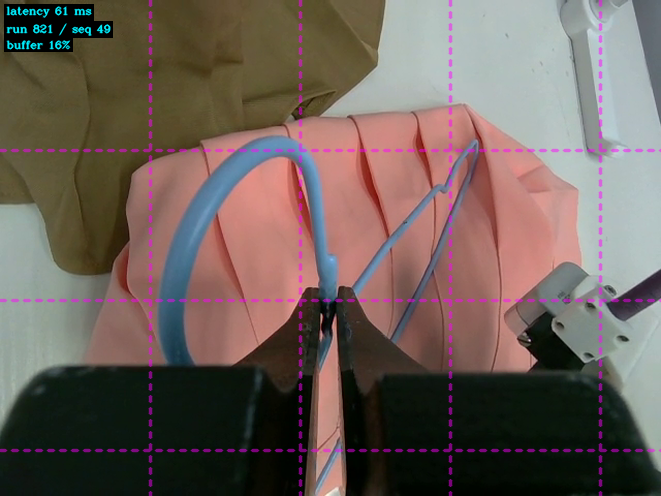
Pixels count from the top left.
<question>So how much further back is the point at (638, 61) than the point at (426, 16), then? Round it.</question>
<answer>Approximately 18 cm</answer>
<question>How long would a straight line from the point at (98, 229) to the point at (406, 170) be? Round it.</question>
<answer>Approximately 20 cm</answer>
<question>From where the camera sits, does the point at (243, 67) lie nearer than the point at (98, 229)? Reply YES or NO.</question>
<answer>NO</answer>
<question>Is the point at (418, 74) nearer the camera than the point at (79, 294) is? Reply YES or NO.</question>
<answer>NO</answer>
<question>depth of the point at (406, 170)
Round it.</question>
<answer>Approximately 30 cm</answer>
